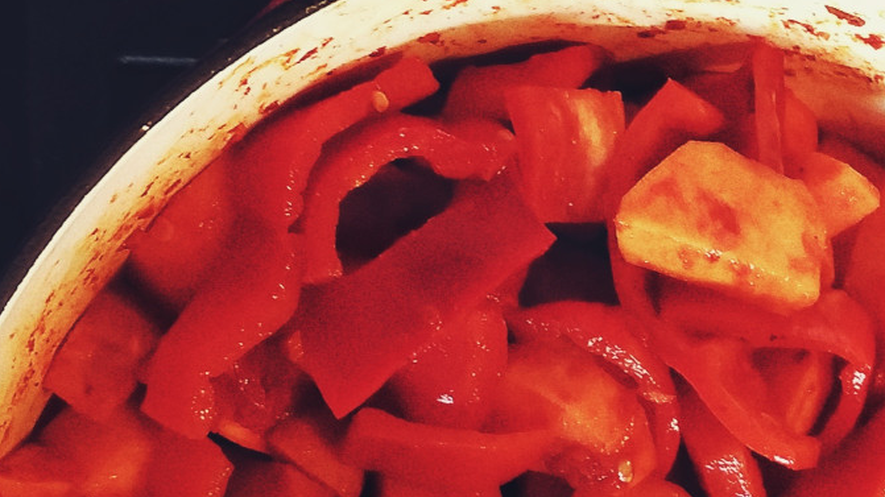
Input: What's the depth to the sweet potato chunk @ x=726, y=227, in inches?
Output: 11.8 inches
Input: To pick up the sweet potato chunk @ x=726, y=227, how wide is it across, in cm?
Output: 2.2 centimeters
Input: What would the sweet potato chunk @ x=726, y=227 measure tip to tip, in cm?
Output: 3.4 centimeters
